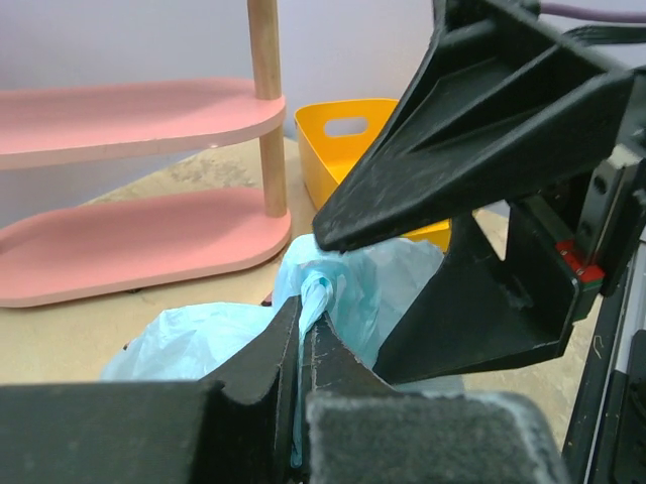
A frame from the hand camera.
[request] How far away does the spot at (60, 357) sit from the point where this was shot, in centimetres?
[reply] 40.0cm
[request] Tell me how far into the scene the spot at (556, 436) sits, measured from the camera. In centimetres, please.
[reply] 35.2cm
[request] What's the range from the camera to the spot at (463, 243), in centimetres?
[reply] 20.8cm
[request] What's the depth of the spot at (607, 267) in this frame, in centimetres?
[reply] 14.1cm
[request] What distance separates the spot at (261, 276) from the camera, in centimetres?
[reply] 50.0cm
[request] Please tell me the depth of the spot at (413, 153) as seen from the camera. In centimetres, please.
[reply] 11.7cm
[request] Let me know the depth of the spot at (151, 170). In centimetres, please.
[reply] 70.2cm
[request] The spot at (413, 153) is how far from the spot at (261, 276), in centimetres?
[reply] 40.5cm
